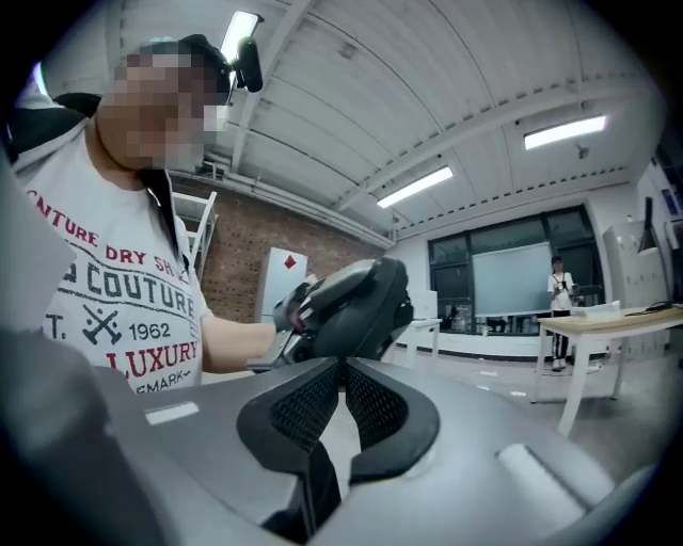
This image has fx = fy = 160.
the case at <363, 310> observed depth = 13.7cm.
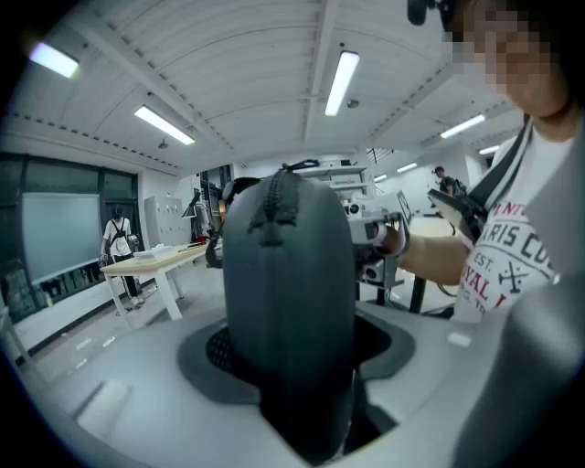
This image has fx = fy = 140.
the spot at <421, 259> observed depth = 20.1cm.
